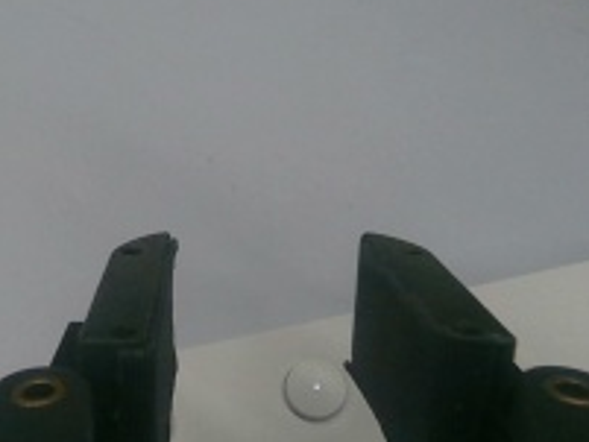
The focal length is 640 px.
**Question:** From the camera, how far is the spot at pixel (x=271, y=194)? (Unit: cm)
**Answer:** That's 21.4 centimetres.

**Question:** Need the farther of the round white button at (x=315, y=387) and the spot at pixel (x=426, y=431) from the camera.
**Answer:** The more distant is the round white button at (x=315, y=387).

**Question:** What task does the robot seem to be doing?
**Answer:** reaching toward a round white button

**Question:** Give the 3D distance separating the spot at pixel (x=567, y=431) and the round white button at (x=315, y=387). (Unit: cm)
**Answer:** That's roughly 8.8 centimetres.

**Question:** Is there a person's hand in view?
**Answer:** No, there is no person's hand in view.

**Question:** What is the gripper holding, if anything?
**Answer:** nothing

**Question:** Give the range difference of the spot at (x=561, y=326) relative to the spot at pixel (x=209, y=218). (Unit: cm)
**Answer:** Just about -3.9 centimetres.

